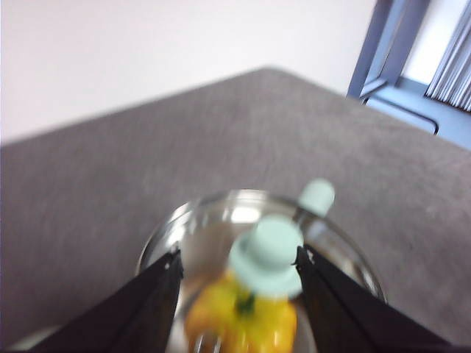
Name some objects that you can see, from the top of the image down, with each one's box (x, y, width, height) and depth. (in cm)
1. pale green object: [298, 179, 37, 38]; 31.3 cm
2. metal bowl: [136, 190, 250, 163]; 24.9 cm
3. pale green object: [229, 215, 74, 83]; 18.5 cm
4. yellow orange toy vegetable: [185, 274, 112, 79]; 23.1 cm

